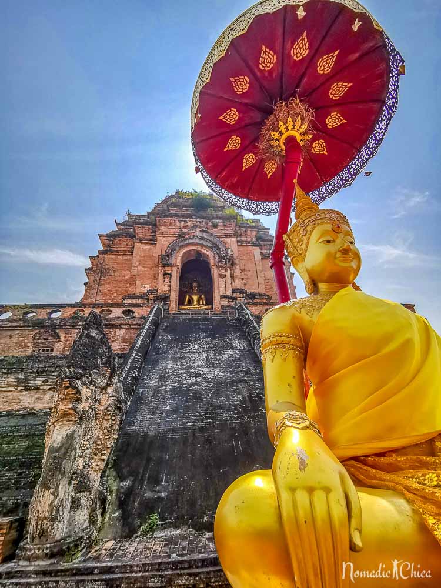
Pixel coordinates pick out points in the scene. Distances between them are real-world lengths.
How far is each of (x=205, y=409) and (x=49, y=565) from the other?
112 inches

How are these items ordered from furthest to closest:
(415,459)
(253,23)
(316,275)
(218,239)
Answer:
(218,239) > (253,23) > (316,275) > (415,459)

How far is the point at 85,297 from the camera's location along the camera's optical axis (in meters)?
16.2

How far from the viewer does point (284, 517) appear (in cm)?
107

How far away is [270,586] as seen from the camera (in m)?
1.07

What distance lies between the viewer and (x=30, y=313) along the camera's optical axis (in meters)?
10.6

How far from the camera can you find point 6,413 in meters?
5.37

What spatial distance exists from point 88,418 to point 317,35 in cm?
503

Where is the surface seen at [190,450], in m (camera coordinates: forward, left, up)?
(4.32, 0.45, -2.31)

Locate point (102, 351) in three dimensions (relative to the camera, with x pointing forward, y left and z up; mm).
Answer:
(4379, 1771, -870)

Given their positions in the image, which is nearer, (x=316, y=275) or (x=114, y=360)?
(x=316, y=275)

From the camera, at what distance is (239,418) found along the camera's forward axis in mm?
4945

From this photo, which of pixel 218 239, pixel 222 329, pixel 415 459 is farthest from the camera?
pixel 218 239

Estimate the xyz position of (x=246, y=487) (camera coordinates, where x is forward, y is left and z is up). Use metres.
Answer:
(1.20, -0.11, -0.80)

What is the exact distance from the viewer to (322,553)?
104 centimetres

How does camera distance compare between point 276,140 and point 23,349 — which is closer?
point 276,140

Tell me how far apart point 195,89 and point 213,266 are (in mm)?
11497

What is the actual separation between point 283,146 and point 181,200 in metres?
16.4

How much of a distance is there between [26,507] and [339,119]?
6.25m

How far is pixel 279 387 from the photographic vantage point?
1.71 metres

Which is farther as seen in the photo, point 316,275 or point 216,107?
point 216,107

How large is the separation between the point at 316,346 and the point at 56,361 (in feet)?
20.9

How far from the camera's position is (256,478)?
1255 millimetres
